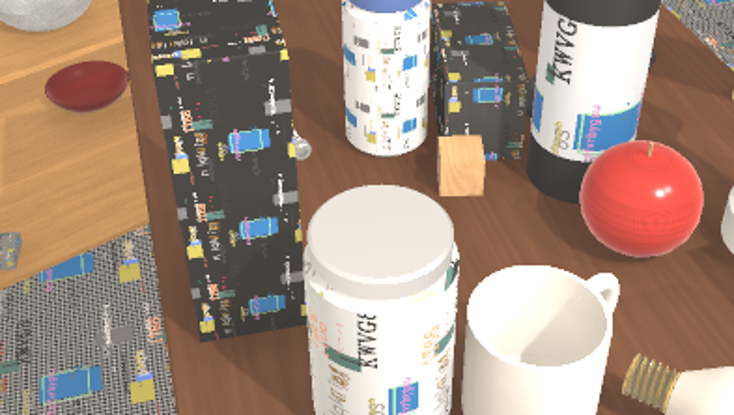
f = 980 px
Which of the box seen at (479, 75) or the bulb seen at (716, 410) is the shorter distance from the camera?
The bulb.
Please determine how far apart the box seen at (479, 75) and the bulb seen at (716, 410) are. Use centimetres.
30.4 centimetres.
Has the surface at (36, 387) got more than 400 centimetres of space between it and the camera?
No.
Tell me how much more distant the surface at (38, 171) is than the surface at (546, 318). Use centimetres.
110.9 centimetres.
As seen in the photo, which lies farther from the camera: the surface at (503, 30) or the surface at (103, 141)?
The surface at (103, 141).
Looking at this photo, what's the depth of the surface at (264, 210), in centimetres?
56.9 centimetres.
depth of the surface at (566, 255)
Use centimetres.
68.4 centimetres.
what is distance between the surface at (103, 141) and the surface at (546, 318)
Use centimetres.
132.2 centimetres.
